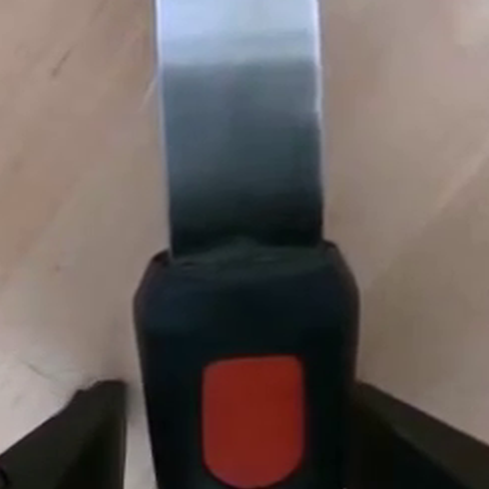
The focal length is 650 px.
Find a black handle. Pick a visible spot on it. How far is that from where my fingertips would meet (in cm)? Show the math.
Where the fingertips would meet: at (234, 416), depth ≈ 11.0 cm
Black handle: at (242, 314), depth ≈ 7.3 cm
Forward = object depth - fingertip depth = 7.3 - 11.0 = -3.7 cm
Right of the fingertips ≈ -0.3 cm
Down from the fingertips ≈ -1.8 cm
Total distance = sqrt(forward^2 + right^2 + down^2) = sqrt((-3.7)^2 + (-0.3)^2 + (-1.8)^2) = 4.1 cm
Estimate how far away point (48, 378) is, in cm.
10.5
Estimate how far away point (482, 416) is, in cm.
11.0
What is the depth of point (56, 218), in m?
0.09
